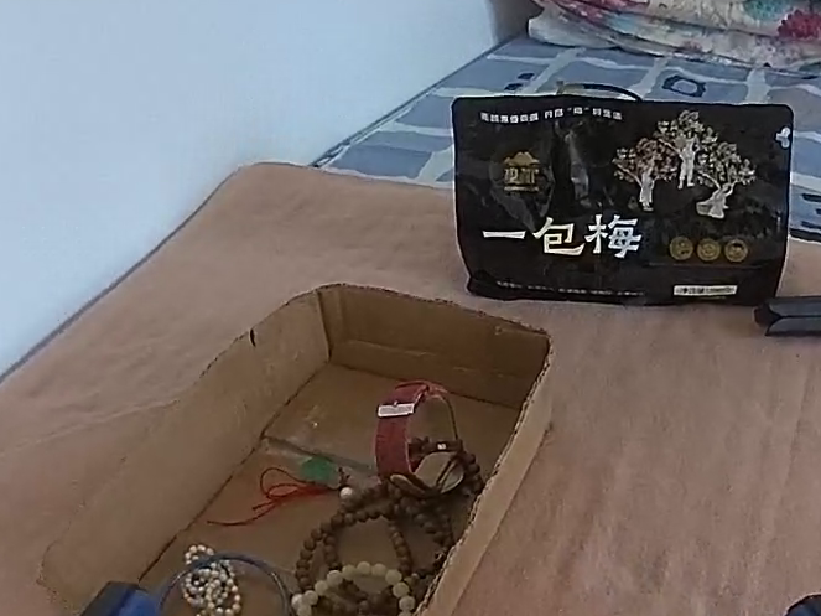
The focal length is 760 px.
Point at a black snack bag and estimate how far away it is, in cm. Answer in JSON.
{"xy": [596, 198], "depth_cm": 51.9}
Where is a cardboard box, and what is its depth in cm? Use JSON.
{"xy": [294, 388], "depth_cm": 47.9}
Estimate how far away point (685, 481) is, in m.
0.409
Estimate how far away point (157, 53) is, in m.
0.608
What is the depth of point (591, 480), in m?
0.418
